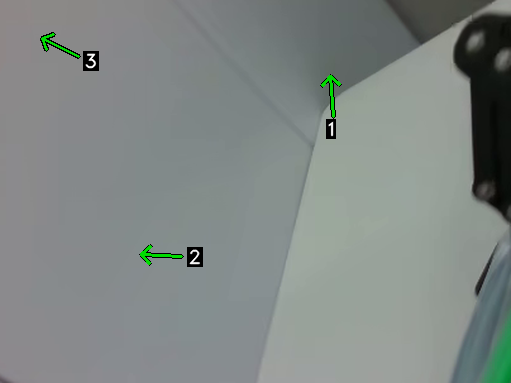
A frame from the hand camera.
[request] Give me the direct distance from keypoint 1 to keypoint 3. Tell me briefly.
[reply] Straight line: 34.4 cm.
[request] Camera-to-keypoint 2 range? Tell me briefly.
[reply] 50.9 cm or so.
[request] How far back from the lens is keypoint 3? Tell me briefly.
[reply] It's about 50.9 cm away.
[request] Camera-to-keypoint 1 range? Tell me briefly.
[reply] I'd say 77.7 cm.
